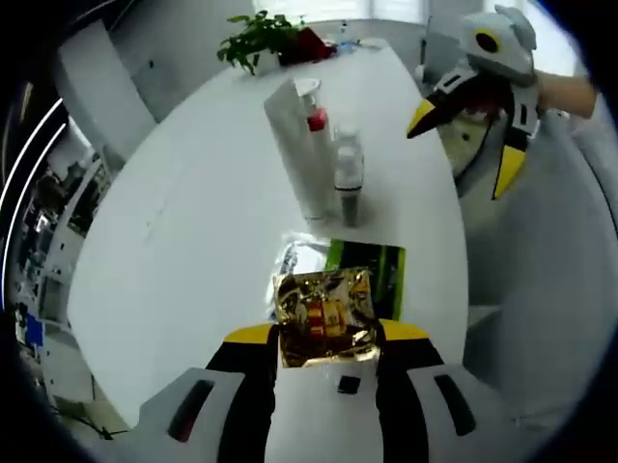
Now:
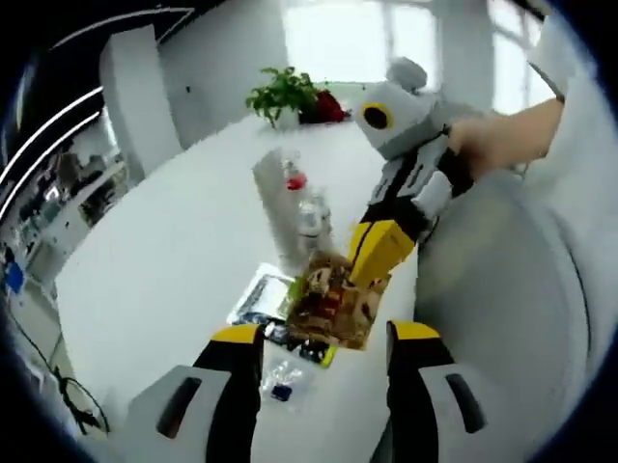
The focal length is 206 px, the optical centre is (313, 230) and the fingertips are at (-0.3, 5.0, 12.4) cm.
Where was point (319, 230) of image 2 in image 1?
[360, 180]
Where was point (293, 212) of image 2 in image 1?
[320, 159]
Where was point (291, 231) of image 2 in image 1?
[320, 183]
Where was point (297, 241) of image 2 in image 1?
[331, 196]
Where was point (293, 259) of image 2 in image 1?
[325, 220]
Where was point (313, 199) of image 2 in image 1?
[350, 139]
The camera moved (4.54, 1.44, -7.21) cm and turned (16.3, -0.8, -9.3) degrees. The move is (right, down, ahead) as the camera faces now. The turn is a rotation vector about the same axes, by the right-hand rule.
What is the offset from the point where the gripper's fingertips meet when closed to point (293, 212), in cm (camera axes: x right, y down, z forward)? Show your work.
In image 1: (320, 159)
Lens distortion: small
Without the rotation = (320, 159) rotated by (-16.3, 0.8, 9.3) degrees = (329, 222)
Parallax in x = 329 - 293 = 36 px
Pixels from centre = 329 - 313 = 16 px
Depth = (focal length * move right - pixels from centre * move ahead) / parallax = (206 * 4.54 - 16 * (-7.21)) / 36 = (935.24 - (-115.36)) / 36 = 1050.6 / 36 = 29.2 cm
Right of the camera = (x - centre x) * depth / focal length = (293 - 313) * 29.2 / 206 = -2.8 cm
Down from the camera = (y - centre y) * depth / focal length = (212 - 230) * 29.2 / 206 = -2.6 cm
From the fingertips = (right, down, depth) - fingertips = (-2.8, -2.6, 29.2) - (-0.3, 5.0, 12.4) = (-2.5, -7.6, 16.8) cm
Would the fingertips close on that exact spot? no
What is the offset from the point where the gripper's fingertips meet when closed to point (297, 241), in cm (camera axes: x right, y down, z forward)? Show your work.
In image 1: (331, 196)
Lens distortion: small
Without the rotation = (331, 196) rotated by (-16.3, 0.8, 9.3) degrees = (334, 258)
Parallax in x = 334 - 297 = 37 px
Pixels from centre = 334 - 313 = 21 px
Depth = (focal length * move right - pixels from centre * move ahead) / parallax = (206 * 4.54 - 21 * (-7.21)) / 37 = (935.24 - (-151.41)) / 37 = 1086.65 / 37 = 29.4 cm
Right of the camera = (x - centre x) * depth / focal length = (297 - 313) * 29.4 / 206 = -2.3 cm
Down from the camera = (y - centre y) * depth / focal length = (241 - 230) * 29.4 / 206 = 1.6 cm
From the fingertips = (right, down, depth) - fingertips = (-2.3, 1.6, 29.4) - (-0.3, 5.0, 12.4) = (-2.0, -3.4, 17.0) cm
Would the fingertips close on that exact spot? no
